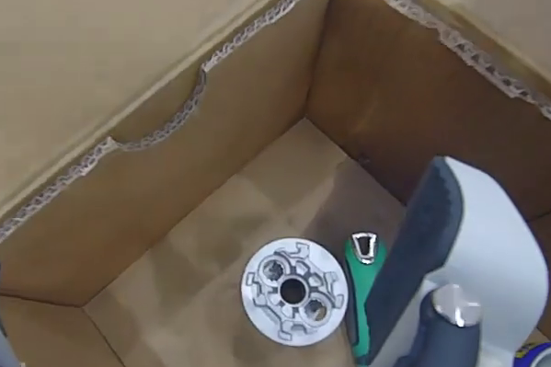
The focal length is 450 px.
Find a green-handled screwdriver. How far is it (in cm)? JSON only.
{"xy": [363, 250], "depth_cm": 28.5}
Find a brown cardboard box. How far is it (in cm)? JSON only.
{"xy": [131, 44], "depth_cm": 17.9}
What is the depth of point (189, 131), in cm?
22.7
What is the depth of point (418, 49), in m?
0.21
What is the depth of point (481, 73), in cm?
18.5
